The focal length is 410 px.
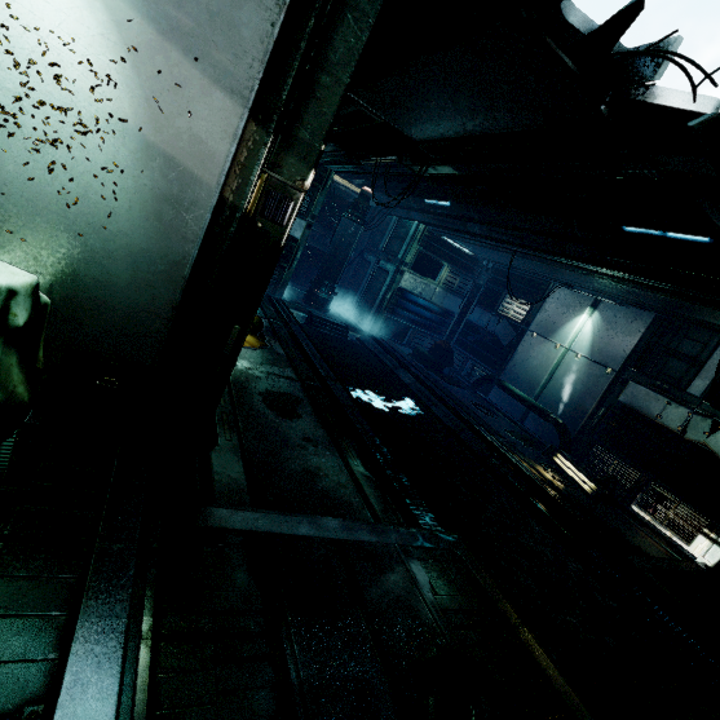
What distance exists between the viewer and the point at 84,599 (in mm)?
1710

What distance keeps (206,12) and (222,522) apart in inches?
133

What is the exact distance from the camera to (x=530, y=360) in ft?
43.9

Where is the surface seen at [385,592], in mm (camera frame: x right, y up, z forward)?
(218, -1956, 3457)

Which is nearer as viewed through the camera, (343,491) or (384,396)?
(343,491)

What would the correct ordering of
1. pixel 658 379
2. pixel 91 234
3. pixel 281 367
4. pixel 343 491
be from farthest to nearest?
pixel 658 379, pixel 281 367, pixel 343 491, pixel 91 234

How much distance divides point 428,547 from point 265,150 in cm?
396

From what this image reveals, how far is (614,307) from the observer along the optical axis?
11545 millimetres

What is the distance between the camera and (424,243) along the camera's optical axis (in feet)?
49.7

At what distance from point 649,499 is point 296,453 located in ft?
29.3

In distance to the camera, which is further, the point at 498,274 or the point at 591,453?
the point at 498,274

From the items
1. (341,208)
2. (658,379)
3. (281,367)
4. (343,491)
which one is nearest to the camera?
(343,491)

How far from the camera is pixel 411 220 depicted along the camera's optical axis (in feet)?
50.4

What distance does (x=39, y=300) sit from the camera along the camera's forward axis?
2.01 m

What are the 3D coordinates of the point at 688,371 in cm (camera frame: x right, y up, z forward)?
(762, -28, 963)

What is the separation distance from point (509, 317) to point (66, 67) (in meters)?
14.3

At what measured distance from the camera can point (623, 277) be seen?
333 inches

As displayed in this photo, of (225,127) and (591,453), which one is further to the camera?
(591,453)

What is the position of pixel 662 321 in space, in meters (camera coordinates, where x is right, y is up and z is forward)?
(7.61, 0.97, 10.44)

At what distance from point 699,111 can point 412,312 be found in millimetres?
13003

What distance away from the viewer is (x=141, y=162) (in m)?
2.30

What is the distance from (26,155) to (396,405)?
967 cm

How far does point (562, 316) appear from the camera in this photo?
12.8 m
